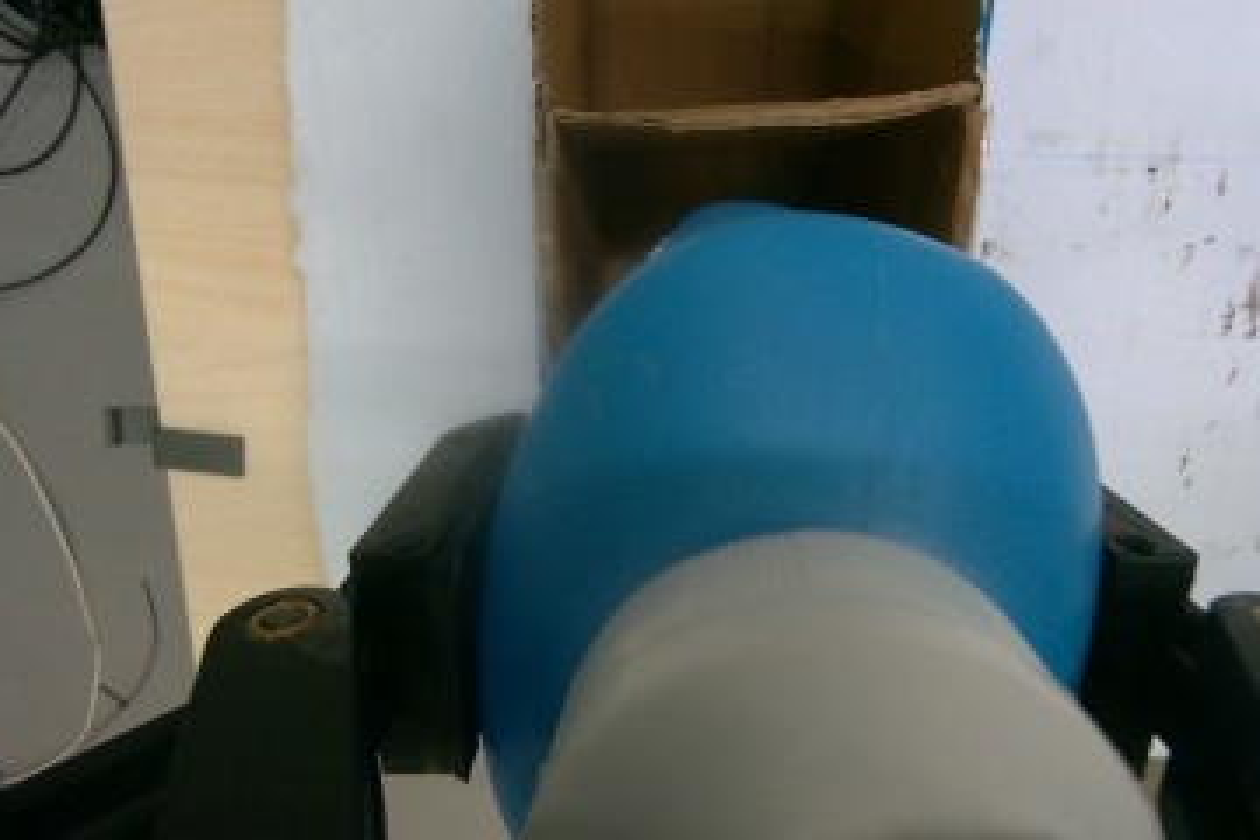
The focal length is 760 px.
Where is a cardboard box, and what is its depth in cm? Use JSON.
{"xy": [834, 117], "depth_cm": 17.6}
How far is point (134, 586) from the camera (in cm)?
115.8
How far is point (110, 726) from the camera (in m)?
1.22
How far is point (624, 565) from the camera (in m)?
0.07
